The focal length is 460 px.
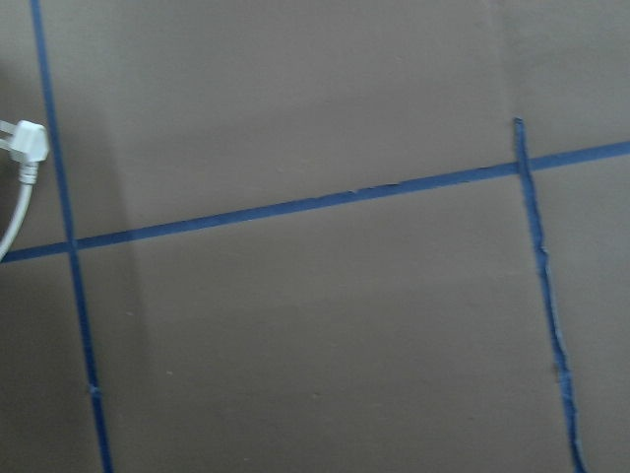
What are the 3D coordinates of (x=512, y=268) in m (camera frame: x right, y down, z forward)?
(0.154, 0.023, 0.359)

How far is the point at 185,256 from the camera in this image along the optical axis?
407mm

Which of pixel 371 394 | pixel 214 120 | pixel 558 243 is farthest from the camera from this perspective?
pixel 214 120

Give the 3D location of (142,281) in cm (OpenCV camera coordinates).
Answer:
(-15.7, 3.8, 41.4)

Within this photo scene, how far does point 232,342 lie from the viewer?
39.9 centimetres

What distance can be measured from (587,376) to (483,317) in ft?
0.286

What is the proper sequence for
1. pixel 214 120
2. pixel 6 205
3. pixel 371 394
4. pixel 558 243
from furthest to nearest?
pixel 6 205 → pixel 214 120 → pixel 371 394 → pixel 558 243

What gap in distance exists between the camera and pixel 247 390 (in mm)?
396

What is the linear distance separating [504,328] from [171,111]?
337 mm

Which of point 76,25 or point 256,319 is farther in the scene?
point 76,25

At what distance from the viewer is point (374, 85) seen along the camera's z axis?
1.246ft

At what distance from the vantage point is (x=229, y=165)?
401 mm

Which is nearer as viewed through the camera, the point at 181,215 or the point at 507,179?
the point at 507,179

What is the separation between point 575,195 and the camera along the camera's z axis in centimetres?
35.2

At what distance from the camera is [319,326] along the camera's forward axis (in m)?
0.386

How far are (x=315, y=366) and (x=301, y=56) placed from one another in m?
0.263

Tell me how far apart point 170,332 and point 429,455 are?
243 mm

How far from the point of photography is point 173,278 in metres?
0.409

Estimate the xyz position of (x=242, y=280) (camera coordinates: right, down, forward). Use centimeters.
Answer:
(-6.3, 3.6, 39.8)

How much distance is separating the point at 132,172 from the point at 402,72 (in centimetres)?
25.3

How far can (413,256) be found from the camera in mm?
373

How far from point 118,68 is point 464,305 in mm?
370

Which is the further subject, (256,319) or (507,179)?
(256,319)
